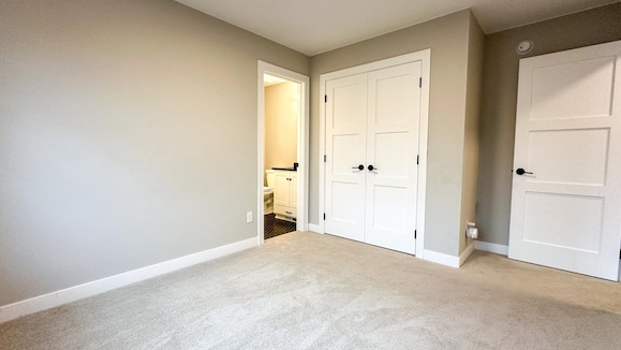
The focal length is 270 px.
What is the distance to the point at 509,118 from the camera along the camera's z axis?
10.1 ft

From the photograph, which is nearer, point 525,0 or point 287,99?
point 525,0

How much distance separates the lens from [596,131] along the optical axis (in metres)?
2.56

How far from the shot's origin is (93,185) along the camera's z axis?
202 centimetres

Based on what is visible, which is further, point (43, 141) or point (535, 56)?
point (535, 56)

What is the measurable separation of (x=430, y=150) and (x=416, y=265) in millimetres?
1171

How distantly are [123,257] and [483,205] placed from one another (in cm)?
373

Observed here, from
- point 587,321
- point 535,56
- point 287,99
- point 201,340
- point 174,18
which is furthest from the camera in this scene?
point 287,99

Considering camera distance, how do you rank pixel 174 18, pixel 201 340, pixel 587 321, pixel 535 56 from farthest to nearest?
pixel 535 56, pixel 174 18, pixel 587 321, pixel 201 340

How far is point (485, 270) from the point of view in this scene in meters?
2.69

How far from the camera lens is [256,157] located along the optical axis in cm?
320

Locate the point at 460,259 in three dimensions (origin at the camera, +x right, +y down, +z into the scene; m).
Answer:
(1.49, 0.84, 2.78)

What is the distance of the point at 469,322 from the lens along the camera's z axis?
5.95ft

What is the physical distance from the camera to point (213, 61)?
2.71 metres

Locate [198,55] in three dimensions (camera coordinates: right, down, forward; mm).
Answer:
(-1081, -1155, 2591)

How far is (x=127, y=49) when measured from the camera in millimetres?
2124

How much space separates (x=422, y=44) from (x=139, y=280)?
349cm

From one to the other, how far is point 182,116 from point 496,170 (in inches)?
134

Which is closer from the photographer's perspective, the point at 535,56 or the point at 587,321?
the point at 587,321

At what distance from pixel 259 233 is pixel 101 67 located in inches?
86.3

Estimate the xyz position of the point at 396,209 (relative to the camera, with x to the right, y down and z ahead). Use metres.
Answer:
(0.97, 0.40, 3.16)

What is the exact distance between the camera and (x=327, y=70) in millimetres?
3631

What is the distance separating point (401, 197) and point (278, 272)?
1.59m
